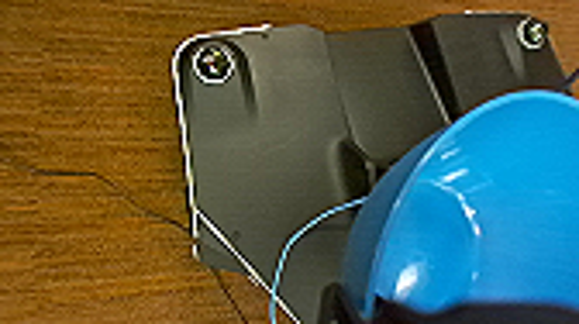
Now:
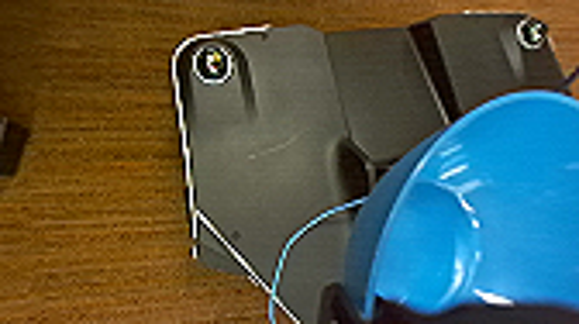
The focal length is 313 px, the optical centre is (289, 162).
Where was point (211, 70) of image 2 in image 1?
moved
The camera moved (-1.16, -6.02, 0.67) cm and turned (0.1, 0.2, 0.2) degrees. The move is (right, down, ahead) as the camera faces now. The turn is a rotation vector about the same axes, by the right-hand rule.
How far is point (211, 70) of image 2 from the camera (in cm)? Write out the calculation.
Same point in image 1: it moved, so can't triangulate
Depth ≈ 43.3 cm
